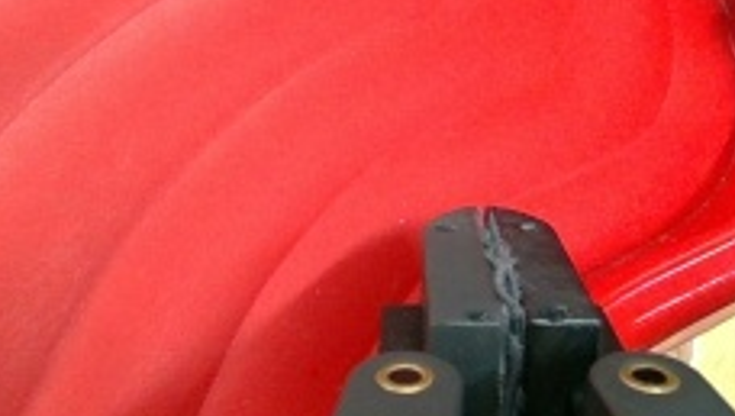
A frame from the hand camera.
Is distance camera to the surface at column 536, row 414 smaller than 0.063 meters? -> no
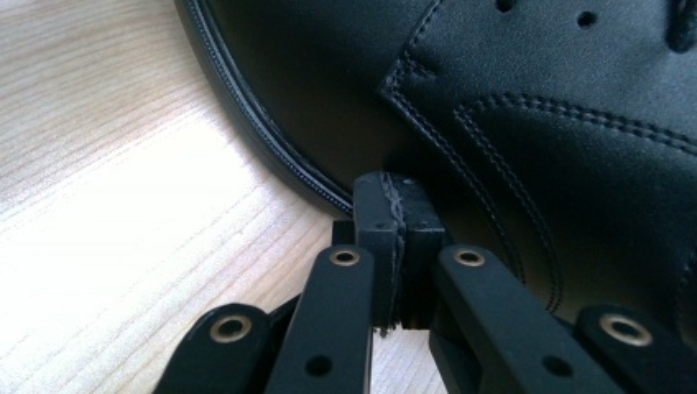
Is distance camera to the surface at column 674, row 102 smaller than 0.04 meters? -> no
